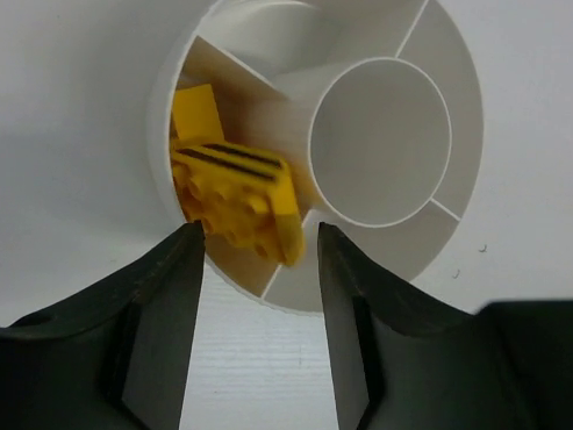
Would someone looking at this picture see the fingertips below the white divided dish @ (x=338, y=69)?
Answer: Yes.
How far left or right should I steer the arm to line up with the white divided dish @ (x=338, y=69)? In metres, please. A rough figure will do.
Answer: 0.03 m right.
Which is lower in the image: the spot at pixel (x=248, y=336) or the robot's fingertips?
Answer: The spot at pixel (x=248, y=336).
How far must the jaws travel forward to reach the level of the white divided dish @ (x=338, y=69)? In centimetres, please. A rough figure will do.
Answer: Approx. 5 cm.
